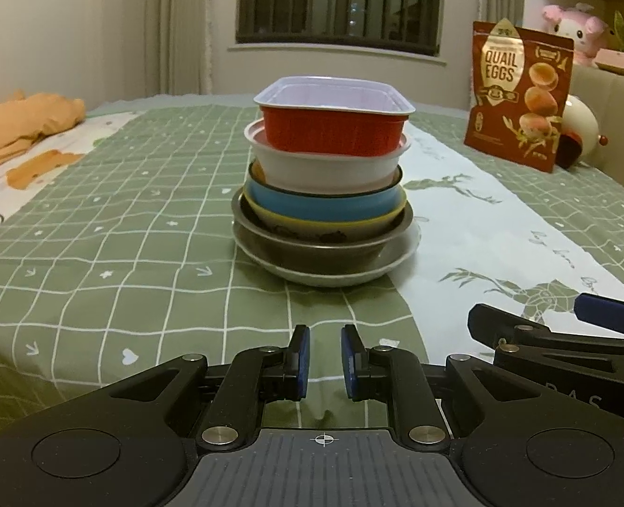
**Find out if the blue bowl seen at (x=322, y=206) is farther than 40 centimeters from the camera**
no

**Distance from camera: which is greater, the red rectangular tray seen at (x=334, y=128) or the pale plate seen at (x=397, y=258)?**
the pale plate

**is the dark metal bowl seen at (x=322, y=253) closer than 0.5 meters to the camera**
yes

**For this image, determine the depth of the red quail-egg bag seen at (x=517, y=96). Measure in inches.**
around 27.3 inches

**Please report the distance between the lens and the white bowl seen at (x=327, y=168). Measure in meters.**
around 0.256 meters

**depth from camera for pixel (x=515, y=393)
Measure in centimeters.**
around 7.2 centimeters

